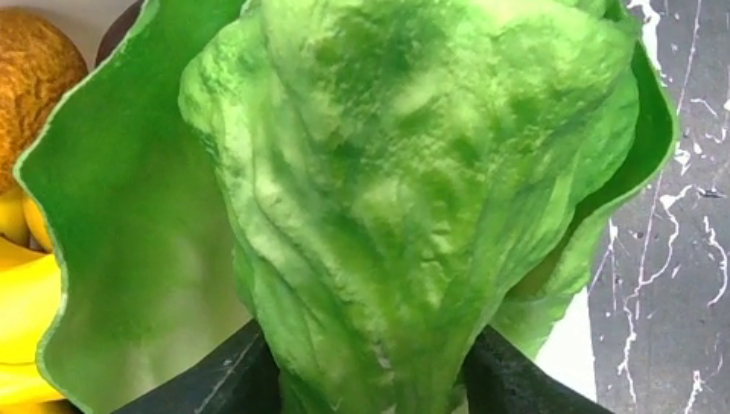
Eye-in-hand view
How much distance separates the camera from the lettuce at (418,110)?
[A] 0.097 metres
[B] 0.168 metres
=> A
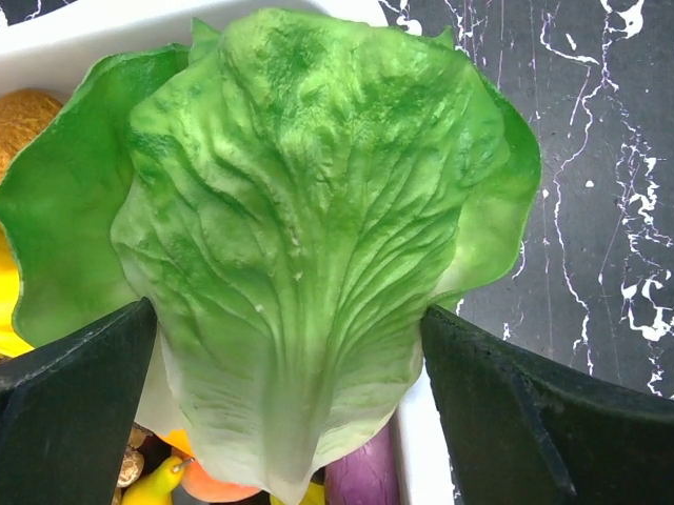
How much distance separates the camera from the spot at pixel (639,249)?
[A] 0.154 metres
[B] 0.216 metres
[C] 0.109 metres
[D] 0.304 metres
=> D
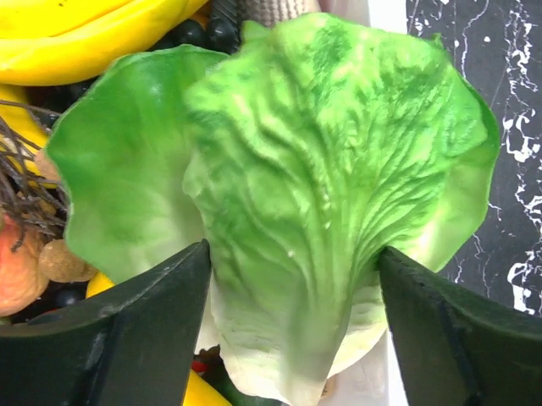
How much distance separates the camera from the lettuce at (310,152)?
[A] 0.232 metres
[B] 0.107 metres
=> B
